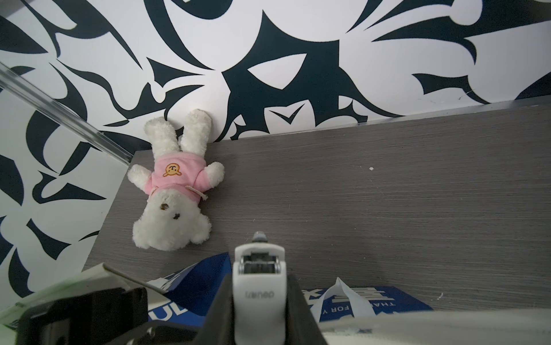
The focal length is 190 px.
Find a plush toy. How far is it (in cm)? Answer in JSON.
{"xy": [173, 223], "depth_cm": 38.0}
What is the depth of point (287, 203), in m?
0.416
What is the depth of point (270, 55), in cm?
36.1
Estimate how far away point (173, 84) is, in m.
0.436
